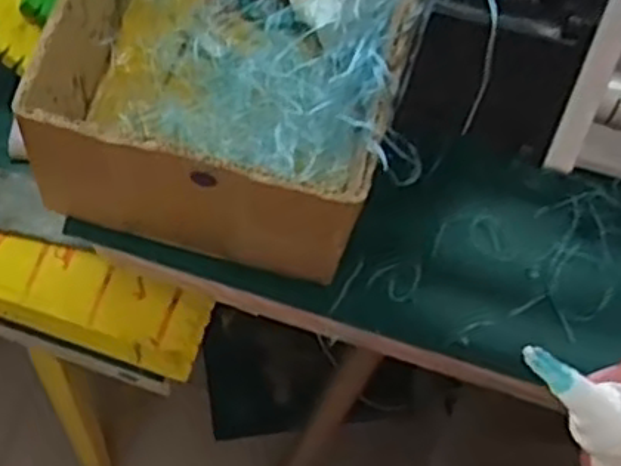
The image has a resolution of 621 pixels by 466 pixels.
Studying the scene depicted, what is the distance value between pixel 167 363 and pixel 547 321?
0.191m

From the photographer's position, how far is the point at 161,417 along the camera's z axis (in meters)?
1.108

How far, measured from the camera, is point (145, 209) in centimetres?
42.9

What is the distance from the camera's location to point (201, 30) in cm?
47.3

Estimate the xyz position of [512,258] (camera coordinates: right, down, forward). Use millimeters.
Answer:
(97, 12, 457)

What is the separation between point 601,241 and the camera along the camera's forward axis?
456 mm

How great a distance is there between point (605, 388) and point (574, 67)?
124mm

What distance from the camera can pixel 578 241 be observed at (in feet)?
1.505

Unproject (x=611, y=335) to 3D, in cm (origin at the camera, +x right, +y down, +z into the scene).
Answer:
(13.9, 4.8, 44.7)

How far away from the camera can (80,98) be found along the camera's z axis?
43.3 cm

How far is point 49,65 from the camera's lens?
37.2 centimetres

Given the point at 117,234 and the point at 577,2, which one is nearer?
the point at 577,2

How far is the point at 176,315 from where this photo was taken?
46.8cm

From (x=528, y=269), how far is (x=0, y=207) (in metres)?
0.289

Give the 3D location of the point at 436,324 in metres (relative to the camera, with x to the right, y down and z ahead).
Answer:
(0.058, 0.044, 0.436)

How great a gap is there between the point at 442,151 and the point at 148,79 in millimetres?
162

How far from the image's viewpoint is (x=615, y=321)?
45.0 cm

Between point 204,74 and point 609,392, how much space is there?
0.912 ft

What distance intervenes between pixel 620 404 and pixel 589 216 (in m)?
0.222

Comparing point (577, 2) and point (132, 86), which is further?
point (132, 86)
